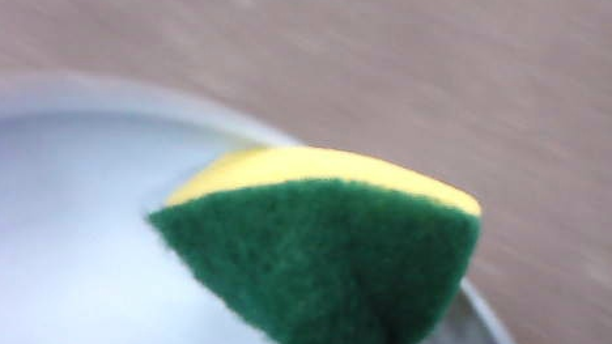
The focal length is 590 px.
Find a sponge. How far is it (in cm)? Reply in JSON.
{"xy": [338, 250], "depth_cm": 10.5}
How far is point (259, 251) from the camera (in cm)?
10.5
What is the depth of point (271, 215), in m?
0.103
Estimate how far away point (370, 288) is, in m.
0.110
